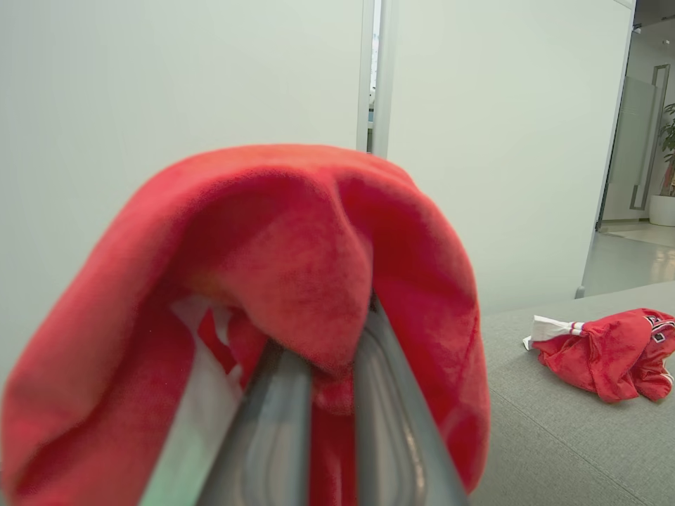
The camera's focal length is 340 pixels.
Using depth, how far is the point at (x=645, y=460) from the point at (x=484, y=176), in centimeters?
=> 79.9 cm
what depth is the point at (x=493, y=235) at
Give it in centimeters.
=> 109.7 cm
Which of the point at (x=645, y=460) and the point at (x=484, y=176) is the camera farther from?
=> the point at (x=484, y=176)
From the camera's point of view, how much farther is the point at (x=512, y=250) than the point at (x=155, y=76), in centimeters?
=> 53.3 cm
